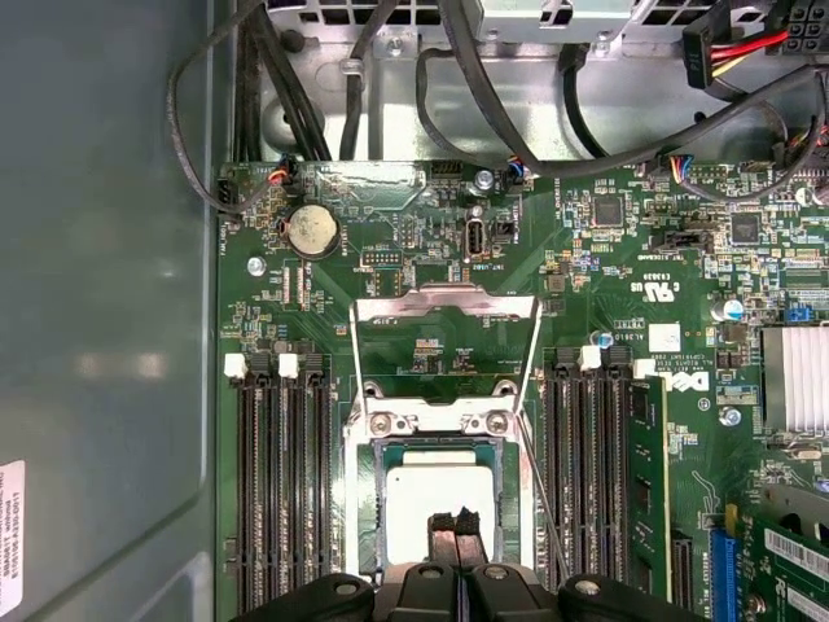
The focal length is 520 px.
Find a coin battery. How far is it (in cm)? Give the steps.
Position in the image: (314, 233)
Endpoints: (292, 210), (332, 250)
Size in pixels = √((332 − 292)² + (250 − 210)²) = 57 px
True size ≈ 2.3 cm
Depth = focal length × true size / size in pixels = 520 × 2.3 / 57 = 21.0 cm
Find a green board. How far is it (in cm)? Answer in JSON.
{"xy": [623, 298], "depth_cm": 21.2}
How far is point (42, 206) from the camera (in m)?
0.115
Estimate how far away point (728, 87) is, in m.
0.197
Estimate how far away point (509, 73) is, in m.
0.231
